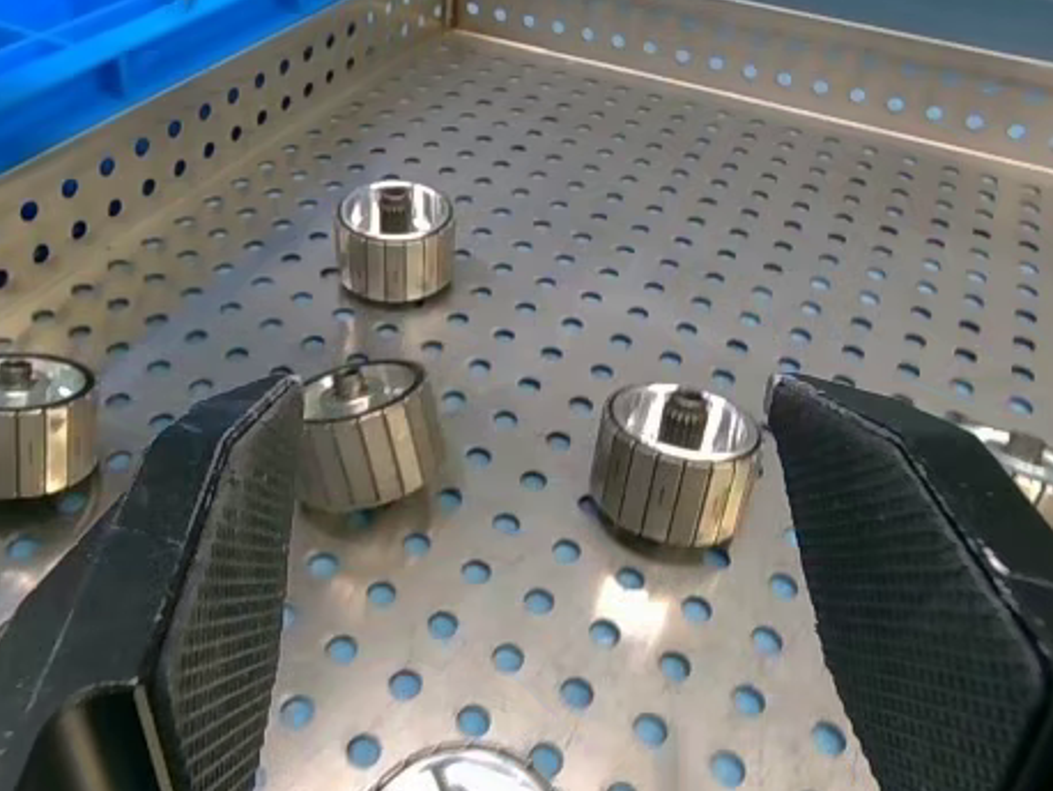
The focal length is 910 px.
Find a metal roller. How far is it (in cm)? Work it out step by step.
Location: (674, 474)
Endpoints: (597, 448), (754, 483)
Apparent size = √((754 - 597)² + (483 - 448)²) = 161 px
True size ≈ 3.6 cm
Distance from the camera = focal length × true size / apparent size = 910 × 3.6 / 161 = 20.3 cm
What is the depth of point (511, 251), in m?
0.299
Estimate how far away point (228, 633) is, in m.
0.072
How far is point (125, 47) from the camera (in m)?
0.286
